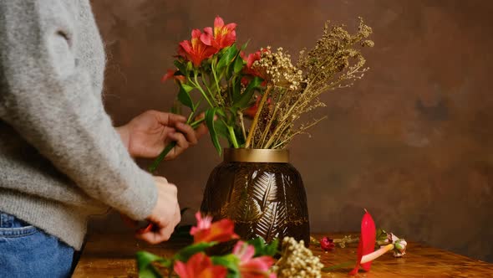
Operator: Would the dried flower branch at 307,82 make it through a 0.062 m-wide passage?
a. No b. Yes
Robot: a
Operator: How long is it, the vase gold rim?
a. 0.02 m b. 0.22 m c. 0.05 m d. 0.11 m
Robot: d
Operator: In the real world, how wide is the brown glass vase?
a. 0.34 m b. 0.18 m
Robot: b
